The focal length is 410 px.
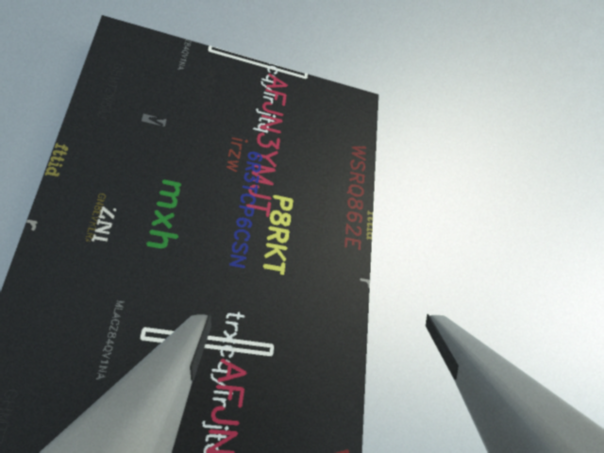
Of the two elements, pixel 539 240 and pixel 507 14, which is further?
pixel 507 14

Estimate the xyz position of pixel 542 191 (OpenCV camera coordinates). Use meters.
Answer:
(0.190, -0.028, 0.326)

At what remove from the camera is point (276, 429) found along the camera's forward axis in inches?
7.74

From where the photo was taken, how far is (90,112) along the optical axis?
22.0cm

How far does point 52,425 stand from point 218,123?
0.168 m

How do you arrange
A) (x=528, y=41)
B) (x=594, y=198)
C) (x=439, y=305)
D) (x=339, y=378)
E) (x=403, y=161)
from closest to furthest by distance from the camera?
(x=339, y=378) → (x=439, y=305) → (x=403, y=161) → (x=594, y=198) → (x=528, y=41)

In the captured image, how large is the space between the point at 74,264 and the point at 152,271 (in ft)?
0.115

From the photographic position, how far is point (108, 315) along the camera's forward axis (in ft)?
0.630

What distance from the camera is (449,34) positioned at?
1.162ft

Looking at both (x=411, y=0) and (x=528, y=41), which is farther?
(x=528, y=41)

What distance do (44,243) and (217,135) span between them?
0.103 m

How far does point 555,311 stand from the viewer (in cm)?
29.2

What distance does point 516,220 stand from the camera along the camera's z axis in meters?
0.309

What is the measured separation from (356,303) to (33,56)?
0.239 metres

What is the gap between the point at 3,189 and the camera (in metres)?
0.218

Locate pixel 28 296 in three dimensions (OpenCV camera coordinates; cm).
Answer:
(-12.3, 3.2, 18.6)

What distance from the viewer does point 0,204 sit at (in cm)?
21.6
